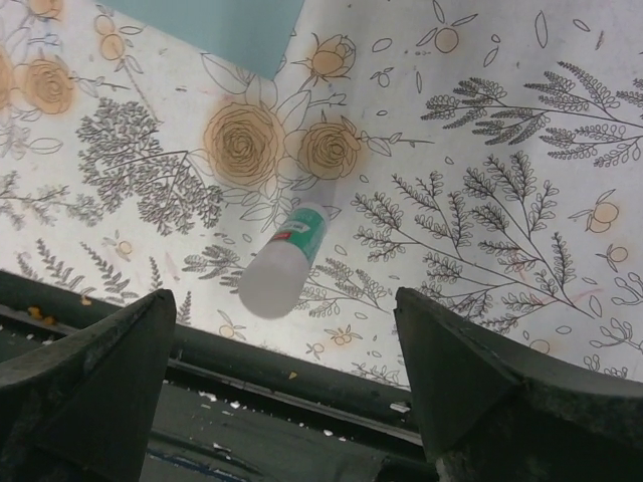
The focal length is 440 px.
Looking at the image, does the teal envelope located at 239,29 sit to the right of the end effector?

No.

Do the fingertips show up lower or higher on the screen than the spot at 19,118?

The fingertips are lower in the 2D image.

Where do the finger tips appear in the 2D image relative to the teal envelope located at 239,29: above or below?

In the 2D image, the finger tips are below the teal envelope located at 239,29.

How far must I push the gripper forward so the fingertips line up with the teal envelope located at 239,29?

Looks like 11.2 cm.

